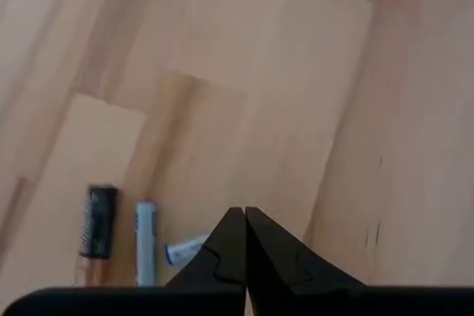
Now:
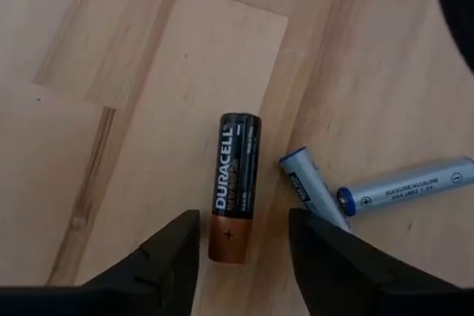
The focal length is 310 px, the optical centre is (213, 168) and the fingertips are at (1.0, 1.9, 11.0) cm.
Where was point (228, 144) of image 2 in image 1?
[89, 208]
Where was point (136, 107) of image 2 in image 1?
[41, 177]
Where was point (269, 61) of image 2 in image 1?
[131, 145]
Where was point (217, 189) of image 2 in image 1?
[82, 239]
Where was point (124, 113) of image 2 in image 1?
[32, 182]
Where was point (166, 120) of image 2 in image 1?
[60, 187]
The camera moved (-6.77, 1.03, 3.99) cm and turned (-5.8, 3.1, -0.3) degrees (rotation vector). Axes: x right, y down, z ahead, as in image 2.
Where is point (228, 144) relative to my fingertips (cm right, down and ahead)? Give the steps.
In image 1: (89, 208)
Lens distortion: small
Corrected for the turn = (89, 208) rotated by (5.8, -3.1, 0.3) degrees = (70, 176)
Disparity in x = 70 - 228 = -158 px
Pixels from centre = 70 - 213 = -143 px
Depth = (focal length * move right - pixels from centre * move ahead) / disparity = (310 * (-6.77) - (-143) * 3.99) / (-158) = (-2098.7 - (-570.57)) / (-158) = -1528.13 / (-158) = 9.7 cm
Right of the camera = (x - centre x) * depth / focal length = (228 - 213) * 9.7 / 310 = 0.5 cm
Down from the camera = (y - centre y) * depth / focal length = (144 - 168) * 9.7 / 310 = -0.8 cm
Offset = (right, down, depth) - fingertips = (0.5, -0.8, 9.7) - (1.0, 1.9, 11.0) = (-0.5, -2.7, -1.3) cm
Would the fingertips close on that exact spot? no
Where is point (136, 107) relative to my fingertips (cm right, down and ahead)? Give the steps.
In image 1: (41, 177)
Lens distortion: small
Corrected for the turn = (41, 177) rotated by (5.8, -3.1, 0.3) degrees = (18, 144)
Disparity in x = 18 - 136 = -118 px
Pixels from centre = 18 - 213 = -195 px
Depth = (focal length * move right - pixels from centre * move ahead) / disparity = (310 * (-6.77) - (-195) * 3.99) / (-118) = (-2098.7 - (-778.05)) / (-118) = -1320.65 / (-118) = 11.2 cm
Right of the camera = (x - centre x) * depth / focal length = (136 - 213) * 11.2 / 310 = -2.8 cm
Down from the camera = (y - centre y) * depth / focal length = (107 - 168) * 11.2 / 310 = -2.2 cm
Offset = (right, down, depth) - fingertips = (-2.8, -2.2, 11.2) - (1.0, 1.9, 11.0) = (-3.8, -4.1, 0.2) cm
Would the fingertips close on that exact spot? no
